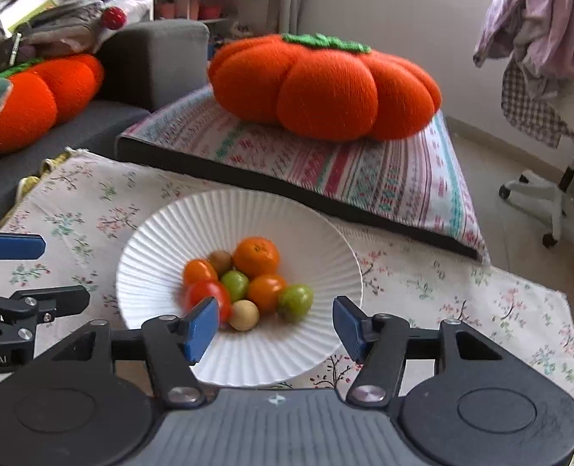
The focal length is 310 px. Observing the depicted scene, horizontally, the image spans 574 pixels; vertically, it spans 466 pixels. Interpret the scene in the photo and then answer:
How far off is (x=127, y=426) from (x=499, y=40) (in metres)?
1.294

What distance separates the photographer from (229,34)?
1.582m

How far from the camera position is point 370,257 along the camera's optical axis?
0.347 metres

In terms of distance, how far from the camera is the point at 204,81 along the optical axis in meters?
0.657

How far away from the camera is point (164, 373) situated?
0.063m

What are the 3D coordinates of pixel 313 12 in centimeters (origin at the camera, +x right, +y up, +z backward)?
(17.2, 133.1, -155.1)

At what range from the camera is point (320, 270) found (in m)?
0.290

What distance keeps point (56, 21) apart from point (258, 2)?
60.60 inches

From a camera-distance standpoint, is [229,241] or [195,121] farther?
[195,121]

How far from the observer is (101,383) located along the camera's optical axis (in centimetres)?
5.3

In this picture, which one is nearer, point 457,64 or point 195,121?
point 195,121

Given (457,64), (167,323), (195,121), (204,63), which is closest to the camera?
(167,323)

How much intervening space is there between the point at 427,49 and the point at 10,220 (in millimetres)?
1950

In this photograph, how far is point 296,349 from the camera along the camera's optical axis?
0.225 meters

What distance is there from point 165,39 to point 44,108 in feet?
0.884

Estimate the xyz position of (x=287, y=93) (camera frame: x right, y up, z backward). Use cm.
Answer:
(0.2, 16.6, -34.7)

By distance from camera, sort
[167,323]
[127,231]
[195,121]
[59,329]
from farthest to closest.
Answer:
[195,121], [127,231], [59,329], [167,323]

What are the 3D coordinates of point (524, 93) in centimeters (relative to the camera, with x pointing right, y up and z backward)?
(87.4, 50.2, -81.0)

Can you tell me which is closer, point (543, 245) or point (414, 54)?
point (543, 245)

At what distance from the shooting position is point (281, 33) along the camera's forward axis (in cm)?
156.6

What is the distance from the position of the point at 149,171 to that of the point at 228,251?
0.582ft

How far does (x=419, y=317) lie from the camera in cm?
29.5

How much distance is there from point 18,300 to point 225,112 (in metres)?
0.408
